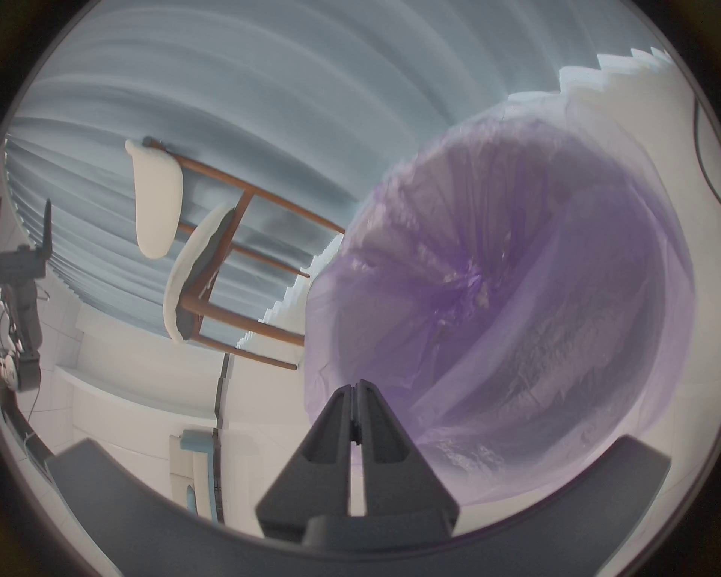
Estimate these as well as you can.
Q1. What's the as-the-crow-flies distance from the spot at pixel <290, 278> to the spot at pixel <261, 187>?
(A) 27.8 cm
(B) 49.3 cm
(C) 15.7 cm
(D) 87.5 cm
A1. B

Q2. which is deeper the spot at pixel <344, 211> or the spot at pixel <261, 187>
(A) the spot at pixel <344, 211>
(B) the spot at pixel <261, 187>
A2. A

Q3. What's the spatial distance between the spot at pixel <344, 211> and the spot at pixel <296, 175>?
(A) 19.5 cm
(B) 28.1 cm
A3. A

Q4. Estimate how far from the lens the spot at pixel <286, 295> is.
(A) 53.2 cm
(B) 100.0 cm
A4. B

